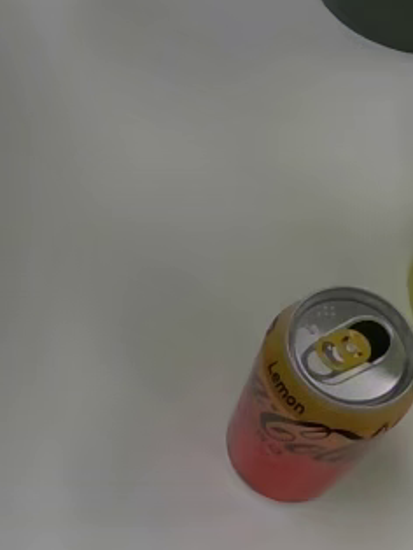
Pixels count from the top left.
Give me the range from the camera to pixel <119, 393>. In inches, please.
14.9
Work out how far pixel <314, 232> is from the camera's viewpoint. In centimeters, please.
46.1
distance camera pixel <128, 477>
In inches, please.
13.9
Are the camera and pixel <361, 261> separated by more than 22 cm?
Yep
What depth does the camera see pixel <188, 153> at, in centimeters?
48.5
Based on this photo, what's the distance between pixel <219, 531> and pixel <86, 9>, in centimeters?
40.1
